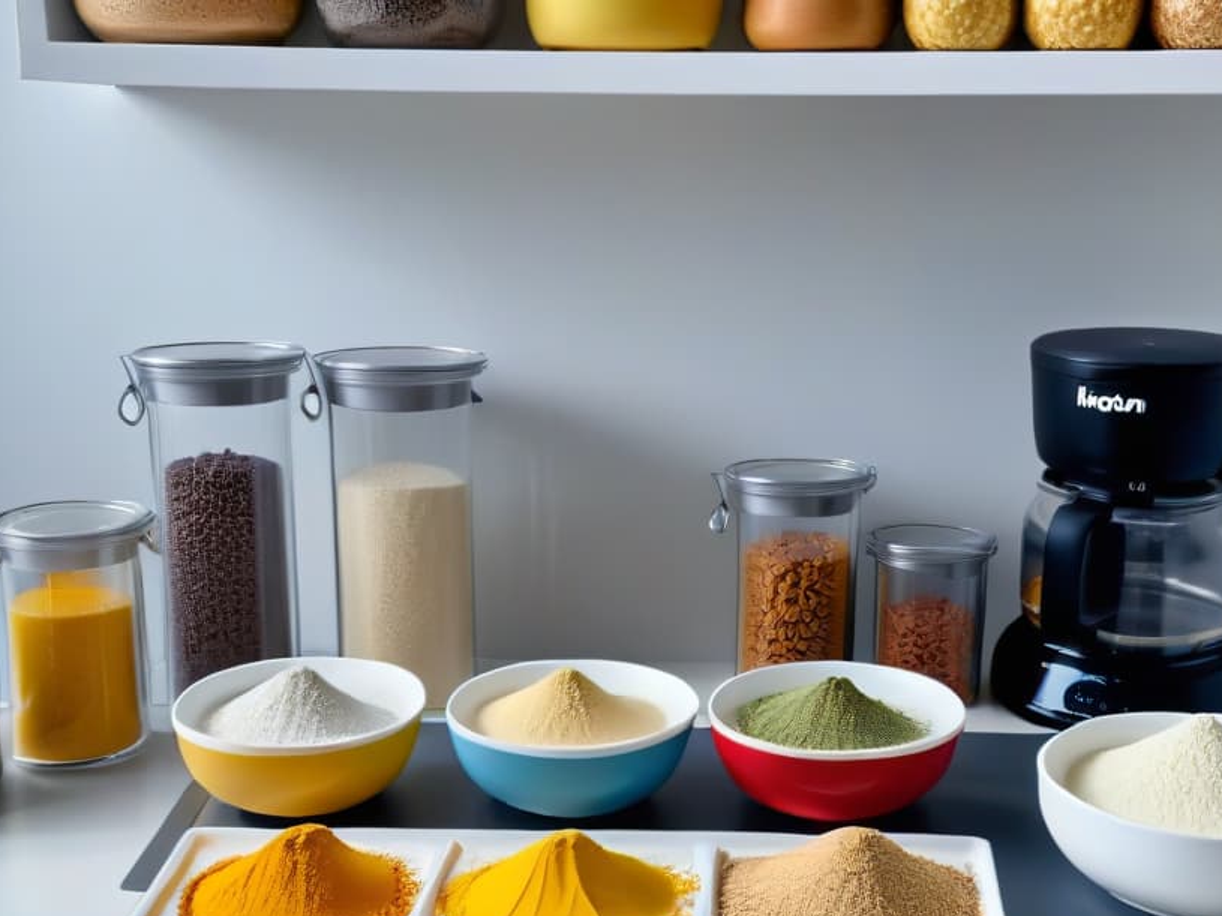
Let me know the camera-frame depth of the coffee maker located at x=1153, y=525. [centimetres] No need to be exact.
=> 173 centimetres
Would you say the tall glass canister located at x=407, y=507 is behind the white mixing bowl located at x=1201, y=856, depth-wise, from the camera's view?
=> yes
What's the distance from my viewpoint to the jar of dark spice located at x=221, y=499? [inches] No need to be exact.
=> 68 inches
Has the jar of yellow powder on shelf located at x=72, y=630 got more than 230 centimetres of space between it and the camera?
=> no
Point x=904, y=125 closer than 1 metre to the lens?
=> no
